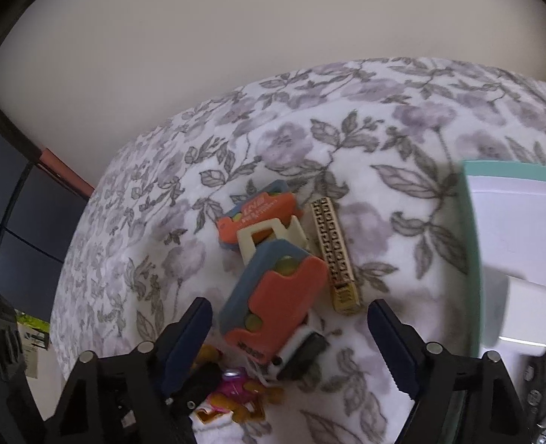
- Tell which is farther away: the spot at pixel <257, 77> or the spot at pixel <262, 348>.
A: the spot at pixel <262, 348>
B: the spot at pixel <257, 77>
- B
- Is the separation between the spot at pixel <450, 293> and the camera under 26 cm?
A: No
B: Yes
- B
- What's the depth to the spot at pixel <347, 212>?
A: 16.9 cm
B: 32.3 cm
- A
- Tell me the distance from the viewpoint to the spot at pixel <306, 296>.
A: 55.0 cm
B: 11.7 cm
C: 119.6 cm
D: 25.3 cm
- B
